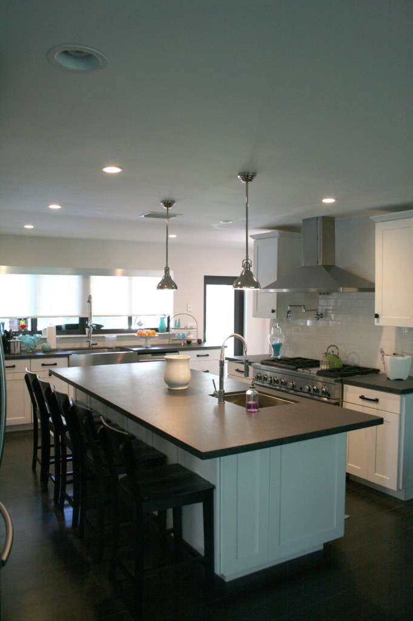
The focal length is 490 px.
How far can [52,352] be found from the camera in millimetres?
6016

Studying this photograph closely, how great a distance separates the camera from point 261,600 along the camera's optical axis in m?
2.52

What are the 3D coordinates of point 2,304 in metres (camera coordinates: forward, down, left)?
(6.34, -0.08, 2.65)

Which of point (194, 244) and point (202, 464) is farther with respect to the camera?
point (194, 244)

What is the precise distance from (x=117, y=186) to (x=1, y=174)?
79 cm

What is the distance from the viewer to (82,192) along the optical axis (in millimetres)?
3805

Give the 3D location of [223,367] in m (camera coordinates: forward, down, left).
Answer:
(3.22, 0.38, -0.11)

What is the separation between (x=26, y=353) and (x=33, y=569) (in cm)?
350

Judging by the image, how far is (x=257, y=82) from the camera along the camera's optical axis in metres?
1.88

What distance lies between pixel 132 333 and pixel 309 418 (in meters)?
4.64

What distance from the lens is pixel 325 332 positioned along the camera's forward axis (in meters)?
5.42

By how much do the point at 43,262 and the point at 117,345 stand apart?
59.2 inches

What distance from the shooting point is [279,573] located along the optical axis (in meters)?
2.74

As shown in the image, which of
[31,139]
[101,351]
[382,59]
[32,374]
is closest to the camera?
[382,59]

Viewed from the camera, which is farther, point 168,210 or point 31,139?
point 168,210

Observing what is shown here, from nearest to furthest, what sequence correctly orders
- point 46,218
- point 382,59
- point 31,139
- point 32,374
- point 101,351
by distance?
point 382,59, point 31,139, point 32,374, point 46,218, point 101,351

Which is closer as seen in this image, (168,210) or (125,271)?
(168,210)

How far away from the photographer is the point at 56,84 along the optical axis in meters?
1.90

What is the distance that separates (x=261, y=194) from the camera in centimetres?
387

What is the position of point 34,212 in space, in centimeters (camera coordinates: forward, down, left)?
(469, -94, 166)

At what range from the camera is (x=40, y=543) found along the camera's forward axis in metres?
3.12

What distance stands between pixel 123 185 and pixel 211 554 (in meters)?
2.50

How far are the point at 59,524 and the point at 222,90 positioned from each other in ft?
9.75
